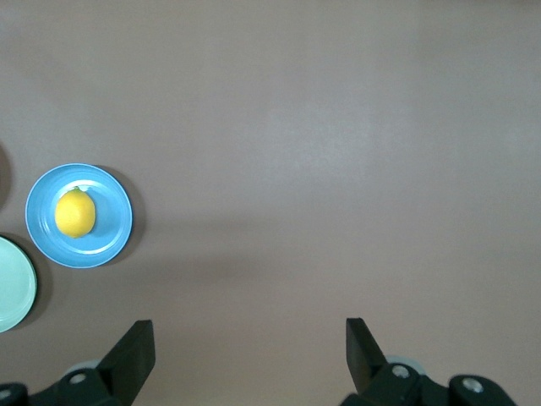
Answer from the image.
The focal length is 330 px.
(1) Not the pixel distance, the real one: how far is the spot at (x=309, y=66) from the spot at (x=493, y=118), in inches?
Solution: 14.5 in
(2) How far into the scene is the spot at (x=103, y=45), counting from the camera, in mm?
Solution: 605 mm
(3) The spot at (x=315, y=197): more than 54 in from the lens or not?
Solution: nope
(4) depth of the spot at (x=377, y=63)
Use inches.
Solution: 24.2 in
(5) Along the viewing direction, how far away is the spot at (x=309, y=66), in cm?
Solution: 61.4 cm
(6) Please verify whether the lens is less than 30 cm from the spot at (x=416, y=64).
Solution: nope
